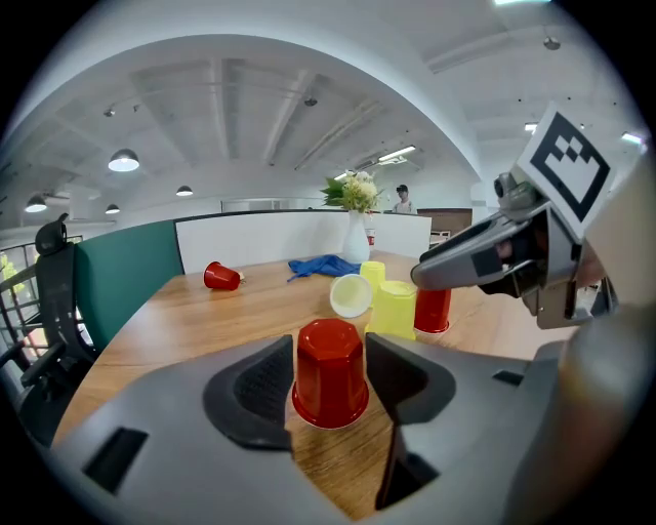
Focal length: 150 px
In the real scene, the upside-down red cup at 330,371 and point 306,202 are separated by 6.02 metres, point to point.
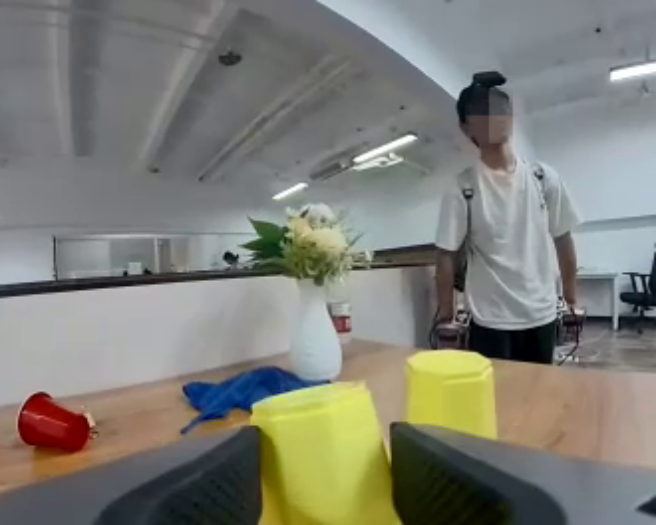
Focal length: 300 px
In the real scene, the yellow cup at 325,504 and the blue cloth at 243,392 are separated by 0.41 metres, point to point.
